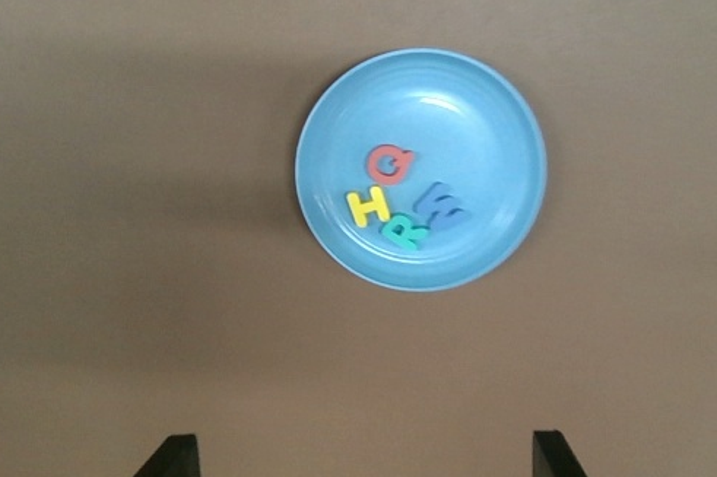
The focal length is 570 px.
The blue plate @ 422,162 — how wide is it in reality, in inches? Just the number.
7.7
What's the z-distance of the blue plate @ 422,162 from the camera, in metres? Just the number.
0.463
